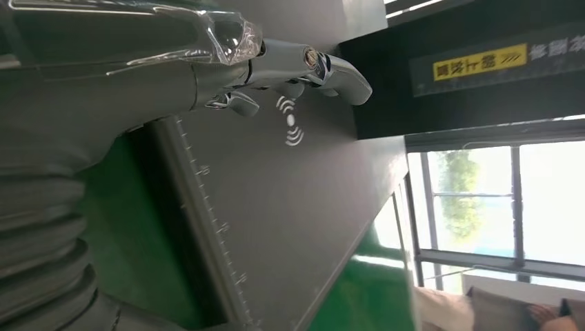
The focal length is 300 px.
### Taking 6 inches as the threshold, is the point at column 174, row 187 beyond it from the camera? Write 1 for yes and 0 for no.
1

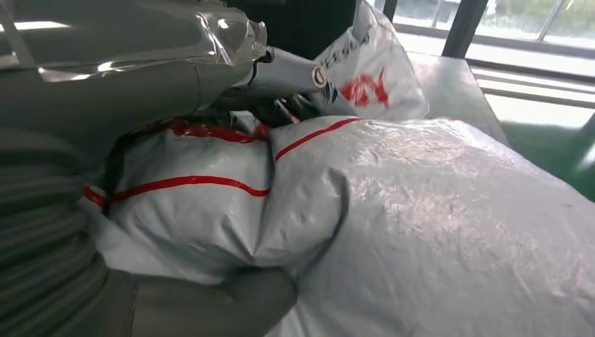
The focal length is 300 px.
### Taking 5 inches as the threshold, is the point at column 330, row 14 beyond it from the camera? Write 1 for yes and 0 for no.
1

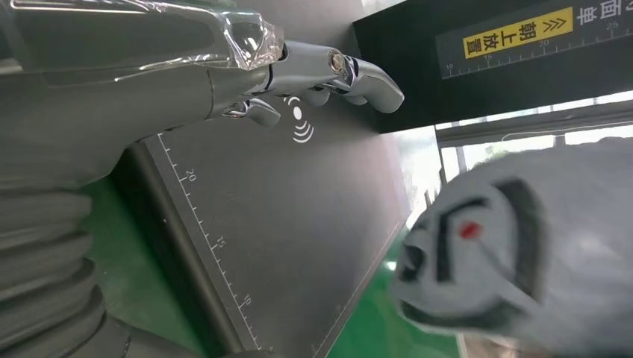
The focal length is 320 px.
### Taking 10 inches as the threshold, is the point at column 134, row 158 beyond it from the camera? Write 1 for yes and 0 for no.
0

